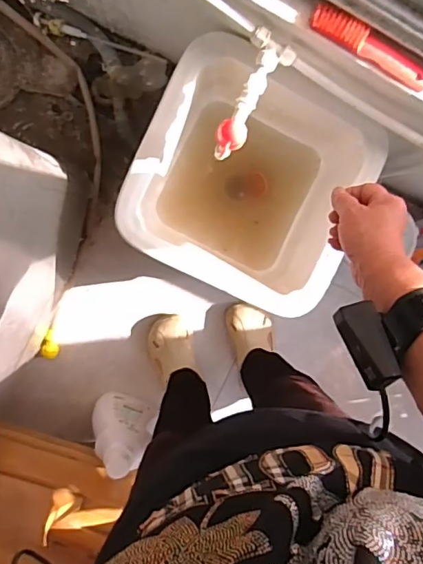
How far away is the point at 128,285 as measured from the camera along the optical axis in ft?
3.976

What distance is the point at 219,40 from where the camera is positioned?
789 mm

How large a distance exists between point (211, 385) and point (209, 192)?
1.664 feet

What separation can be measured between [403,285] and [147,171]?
498mm

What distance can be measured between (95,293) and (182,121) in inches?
21.35

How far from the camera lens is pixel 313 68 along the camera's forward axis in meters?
0.740

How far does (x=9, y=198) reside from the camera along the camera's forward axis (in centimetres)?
58.2

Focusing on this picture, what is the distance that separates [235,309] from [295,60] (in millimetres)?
617

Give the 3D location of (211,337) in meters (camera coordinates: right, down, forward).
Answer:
(0.000, 0.137, 1.243)

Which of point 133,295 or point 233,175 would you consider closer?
point 233,175

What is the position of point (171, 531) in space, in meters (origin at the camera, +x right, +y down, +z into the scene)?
(-0.021, 0.131, 0.265)

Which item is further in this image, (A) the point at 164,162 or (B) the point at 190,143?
(B) the point at 190,143

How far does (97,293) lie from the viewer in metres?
1.211

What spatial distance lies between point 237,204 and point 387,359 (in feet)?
2.238

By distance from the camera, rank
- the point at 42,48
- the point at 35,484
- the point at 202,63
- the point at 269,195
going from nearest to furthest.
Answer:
1. the point at 202,63
2. the point at 35,484
3. the point at 269,195
4. the point at 42,48

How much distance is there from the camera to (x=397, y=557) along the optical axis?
0.210 meters

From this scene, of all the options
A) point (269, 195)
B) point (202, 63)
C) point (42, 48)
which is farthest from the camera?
point (42, 48)

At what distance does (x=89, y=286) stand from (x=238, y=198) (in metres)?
0.433

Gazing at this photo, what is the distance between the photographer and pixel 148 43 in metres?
1.088

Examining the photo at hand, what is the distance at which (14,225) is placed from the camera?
0.626 metres

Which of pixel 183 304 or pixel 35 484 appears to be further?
pixel 183 304

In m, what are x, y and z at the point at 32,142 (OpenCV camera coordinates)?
(-0.414, -0.324, 1.156)

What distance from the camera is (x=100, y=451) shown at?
103.2 centimetres
